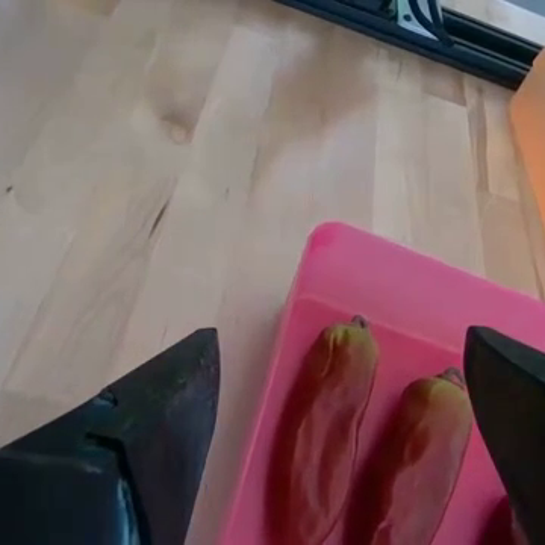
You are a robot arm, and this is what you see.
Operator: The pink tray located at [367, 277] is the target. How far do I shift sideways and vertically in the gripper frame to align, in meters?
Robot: The gripper should go 0.03 meters right and 0.05 meters down.
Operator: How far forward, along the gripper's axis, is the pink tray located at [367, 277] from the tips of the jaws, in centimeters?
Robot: Around 17 centimeters forward.
